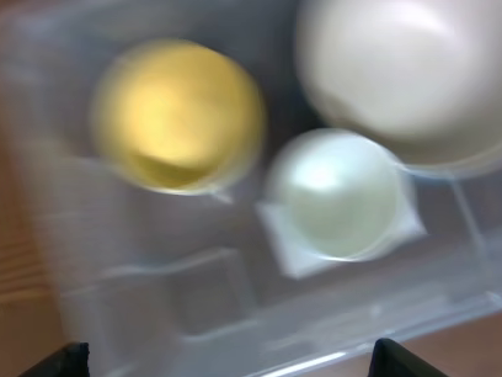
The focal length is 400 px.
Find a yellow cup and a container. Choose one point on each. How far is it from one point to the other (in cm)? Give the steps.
Yellow cup: at (177, 109), depth: about 36.3 cm
Container: at (202, 325), depth: about 37.6 cm
Offset in the image plane: about 20.1 cm
Depth offset = 37.6 - 36.3 = 1.3 cm
Straight-line distance = sqrt(offset in the image plane^2 + depth offset^2) = sqrt(20.1^2 + 1.3^2) = 20.1 cm
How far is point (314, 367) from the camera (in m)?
0.361
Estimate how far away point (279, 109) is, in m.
0.380
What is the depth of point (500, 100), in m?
0.298
